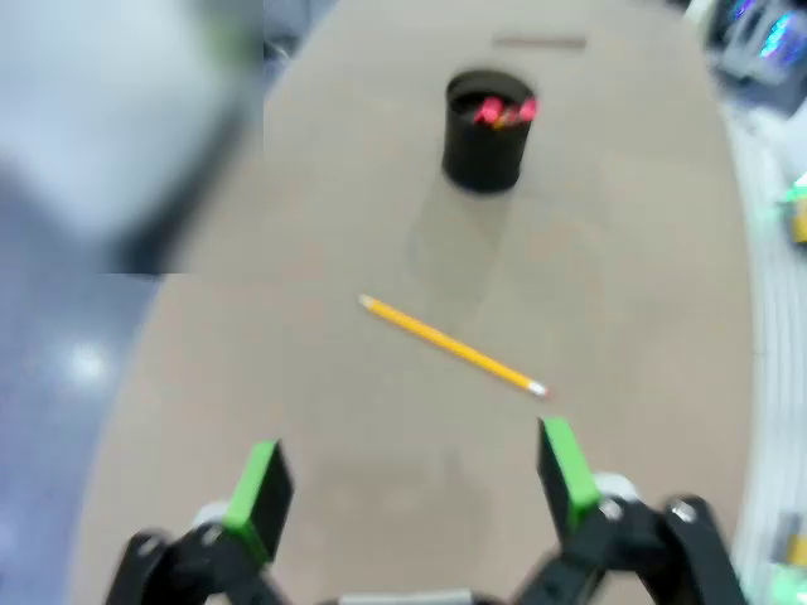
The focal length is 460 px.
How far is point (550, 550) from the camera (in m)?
0.322
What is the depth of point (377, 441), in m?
0.361
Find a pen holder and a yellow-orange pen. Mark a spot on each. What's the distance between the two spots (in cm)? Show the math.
Pen holder: pixel (483, 154), depth ≈ 38.7 cm
Yellow-orange pen: pixel (401, 320), depth ≈ 39.5 cm
Difference across the image ≈ 16.5 cm
Depth difference = 39.5 − 38.7 = 0.8 cm
Straight-line distance = √(difference across the image² + depth difference²) = √(16.5² + 0.8²) = 16.5 cm
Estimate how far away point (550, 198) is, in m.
0.442
